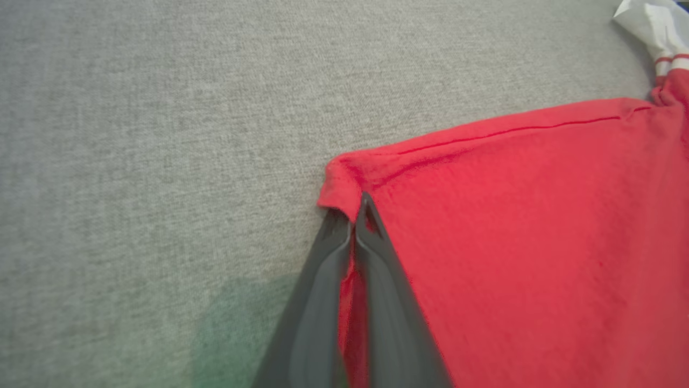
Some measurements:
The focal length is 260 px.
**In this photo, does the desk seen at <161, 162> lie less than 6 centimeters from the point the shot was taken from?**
nope

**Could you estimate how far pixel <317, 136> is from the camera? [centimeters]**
The distance between the lens and pixel <317, 136> is 10.3 centimeters.

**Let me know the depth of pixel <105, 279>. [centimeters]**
The distance between the lens and pixel <105, 279> is 7.3 centimeters.

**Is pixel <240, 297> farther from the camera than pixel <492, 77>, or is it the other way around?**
Between pixel <492, 77> and pixel <240, 297>, the one that lies farther from the camera is pixel <492, 77>.

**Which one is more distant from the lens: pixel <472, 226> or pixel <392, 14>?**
Comparing pixel <472, 226> with pixel <392, 14>, the object at greater depth is pixel <392, 14>.

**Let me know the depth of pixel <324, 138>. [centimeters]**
Relative to the camera, pixel <324, 138> sits at a depth of 10.3 centimeters.

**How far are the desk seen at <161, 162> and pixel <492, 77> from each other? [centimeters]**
The segment joining the desk seen at <161, 162> and pixel <492, 77> has a length of 15.6 centimeters.

